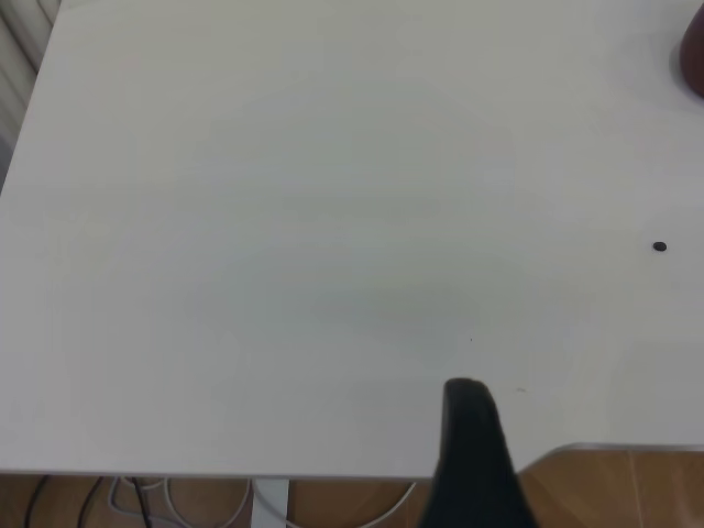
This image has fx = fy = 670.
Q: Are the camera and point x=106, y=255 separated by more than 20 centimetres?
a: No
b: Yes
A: b
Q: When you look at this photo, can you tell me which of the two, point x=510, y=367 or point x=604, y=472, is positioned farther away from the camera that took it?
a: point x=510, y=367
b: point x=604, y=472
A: b
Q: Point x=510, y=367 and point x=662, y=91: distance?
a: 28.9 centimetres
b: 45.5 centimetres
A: a
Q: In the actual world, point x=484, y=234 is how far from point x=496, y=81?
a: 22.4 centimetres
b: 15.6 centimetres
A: b
